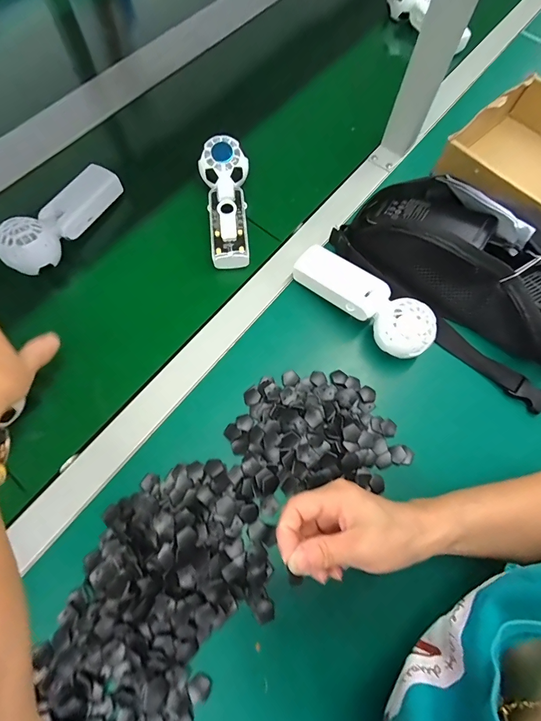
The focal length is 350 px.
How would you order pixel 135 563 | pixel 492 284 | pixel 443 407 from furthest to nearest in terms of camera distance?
pixel 443 407, pixel 492 284, pixel 135 563

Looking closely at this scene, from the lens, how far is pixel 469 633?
23.3cm

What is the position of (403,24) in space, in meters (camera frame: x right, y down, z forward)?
(0.244, -0.617, 0.634)

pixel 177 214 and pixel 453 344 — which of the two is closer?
pixel 453 344

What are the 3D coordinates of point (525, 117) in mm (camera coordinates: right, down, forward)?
(393, -374, 532)

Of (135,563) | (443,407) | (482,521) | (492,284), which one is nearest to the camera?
(482,521)

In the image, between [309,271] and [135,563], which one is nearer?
[135,563]

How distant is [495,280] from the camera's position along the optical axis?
0.370m

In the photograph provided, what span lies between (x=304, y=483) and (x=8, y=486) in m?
0.289

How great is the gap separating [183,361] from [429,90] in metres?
0.457

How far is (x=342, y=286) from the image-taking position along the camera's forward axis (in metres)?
0.382

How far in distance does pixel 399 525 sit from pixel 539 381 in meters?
0.261

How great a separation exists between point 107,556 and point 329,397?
0.261 metres

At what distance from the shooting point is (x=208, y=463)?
1.159 feet

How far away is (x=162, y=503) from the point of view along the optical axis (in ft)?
1.074

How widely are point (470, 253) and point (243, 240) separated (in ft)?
0.818

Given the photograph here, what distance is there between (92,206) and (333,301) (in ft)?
1.102

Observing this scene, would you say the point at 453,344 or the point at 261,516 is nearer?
the point at 261,516

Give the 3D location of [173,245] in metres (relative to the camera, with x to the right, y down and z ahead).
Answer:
(-0.129, -0.154, 0.460)

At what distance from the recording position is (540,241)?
1.205 feet

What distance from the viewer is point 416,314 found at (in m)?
0.356

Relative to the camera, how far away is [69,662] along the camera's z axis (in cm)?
29.0

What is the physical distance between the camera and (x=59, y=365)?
0.406m
